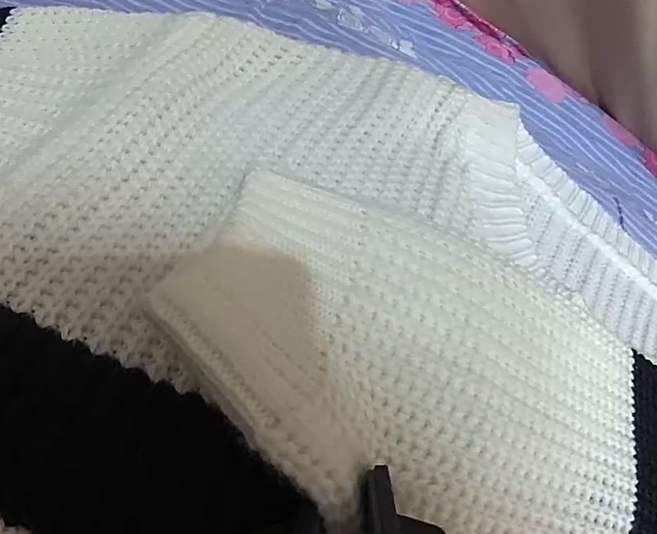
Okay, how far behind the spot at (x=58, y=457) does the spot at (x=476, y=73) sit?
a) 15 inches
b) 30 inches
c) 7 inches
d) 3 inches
c
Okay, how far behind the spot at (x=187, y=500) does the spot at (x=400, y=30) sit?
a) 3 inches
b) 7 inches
b
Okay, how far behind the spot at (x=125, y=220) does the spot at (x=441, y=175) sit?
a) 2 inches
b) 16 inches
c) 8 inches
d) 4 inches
a
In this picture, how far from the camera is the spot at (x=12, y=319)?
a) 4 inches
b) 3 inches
a
